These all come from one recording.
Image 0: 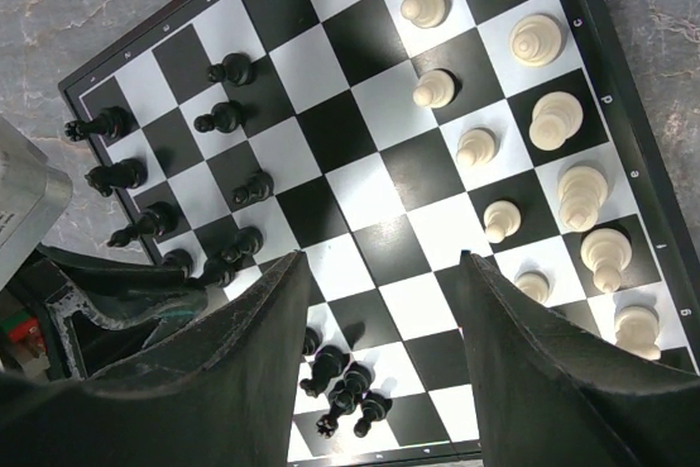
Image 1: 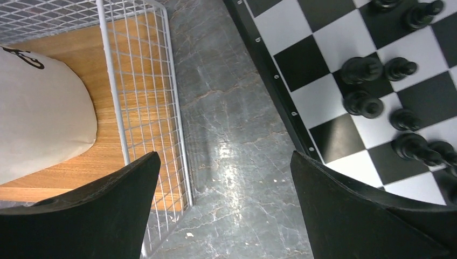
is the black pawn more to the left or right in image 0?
left
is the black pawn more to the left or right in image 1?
right
